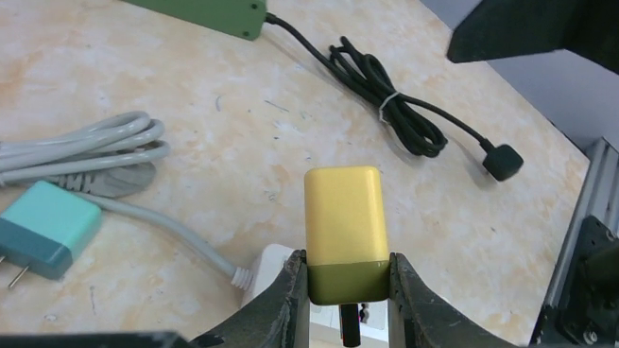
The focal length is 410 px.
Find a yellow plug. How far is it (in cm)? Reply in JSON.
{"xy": [346, 228], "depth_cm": 13.0}
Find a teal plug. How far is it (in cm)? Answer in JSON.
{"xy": [40, 234], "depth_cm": 22.6}
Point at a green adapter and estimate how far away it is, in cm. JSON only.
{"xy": [223, 7], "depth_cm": 38.2}
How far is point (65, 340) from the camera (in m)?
0.034
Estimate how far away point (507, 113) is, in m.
0.582
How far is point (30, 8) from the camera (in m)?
0.322
